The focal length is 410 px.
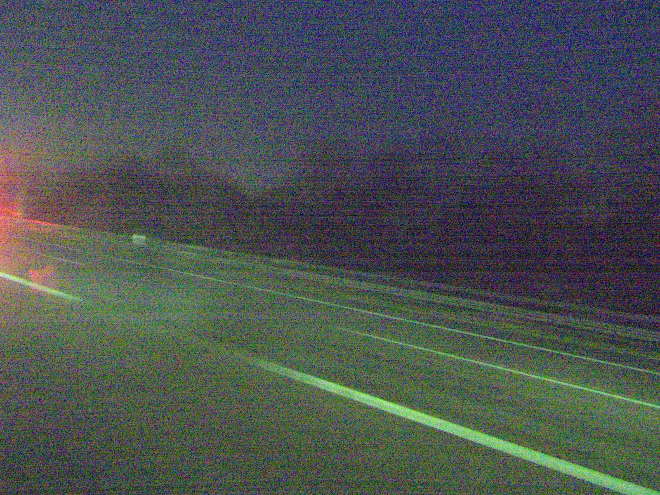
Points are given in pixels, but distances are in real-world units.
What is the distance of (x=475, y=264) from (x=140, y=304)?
20450mm

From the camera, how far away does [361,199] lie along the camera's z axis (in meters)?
25.5

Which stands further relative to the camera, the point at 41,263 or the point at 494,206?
the point at 494,206

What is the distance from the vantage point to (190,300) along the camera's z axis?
10365 millimetres

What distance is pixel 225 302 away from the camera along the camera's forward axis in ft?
35.3

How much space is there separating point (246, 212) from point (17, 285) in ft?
74.6

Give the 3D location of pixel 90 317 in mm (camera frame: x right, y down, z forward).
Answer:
(-4109, 1152, 7021)

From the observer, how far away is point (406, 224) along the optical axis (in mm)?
24954

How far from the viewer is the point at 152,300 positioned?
9.58m

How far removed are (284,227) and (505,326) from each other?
19.2 metres

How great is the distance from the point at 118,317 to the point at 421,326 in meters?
7.53

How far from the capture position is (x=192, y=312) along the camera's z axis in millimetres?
8562

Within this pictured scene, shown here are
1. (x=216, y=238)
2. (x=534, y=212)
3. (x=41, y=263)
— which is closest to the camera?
(x=41, y=263)

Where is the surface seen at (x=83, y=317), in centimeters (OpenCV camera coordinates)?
(-417, 113, 692)

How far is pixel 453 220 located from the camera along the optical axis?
24.5 metres

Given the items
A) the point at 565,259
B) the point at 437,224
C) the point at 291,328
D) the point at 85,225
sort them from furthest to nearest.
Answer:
the point at 85,225
the point at 437,224
the point at 565,259
the point at 291,328

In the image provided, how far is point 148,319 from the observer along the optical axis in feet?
24.6

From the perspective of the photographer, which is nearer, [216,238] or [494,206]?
[494,206]

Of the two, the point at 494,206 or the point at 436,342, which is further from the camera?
the point at 494,206

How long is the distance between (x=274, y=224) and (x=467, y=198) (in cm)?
1363

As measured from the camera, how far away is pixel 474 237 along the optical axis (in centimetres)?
2090

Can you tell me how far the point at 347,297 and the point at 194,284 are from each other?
6.22m

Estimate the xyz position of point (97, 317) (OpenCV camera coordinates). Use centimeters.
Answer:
(-402, 117, 709)
